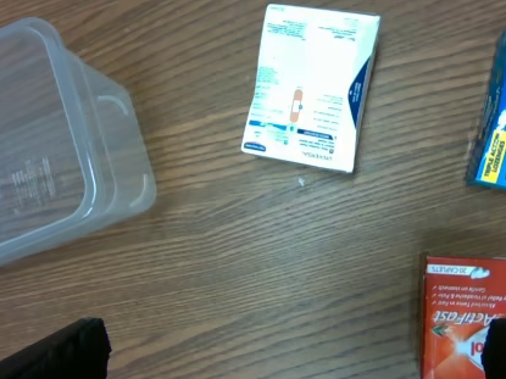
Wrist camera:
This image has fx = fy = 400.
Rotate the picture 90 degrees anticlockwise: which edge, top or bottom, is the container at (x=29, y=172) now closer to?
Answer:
bottom
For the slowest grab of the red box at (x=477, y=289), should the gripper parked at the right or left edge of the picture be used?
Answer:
left
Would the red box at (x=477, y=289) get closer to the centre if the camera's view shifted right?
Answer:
yes
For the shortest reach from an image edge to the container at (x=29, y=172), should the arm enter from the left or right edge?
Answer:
left
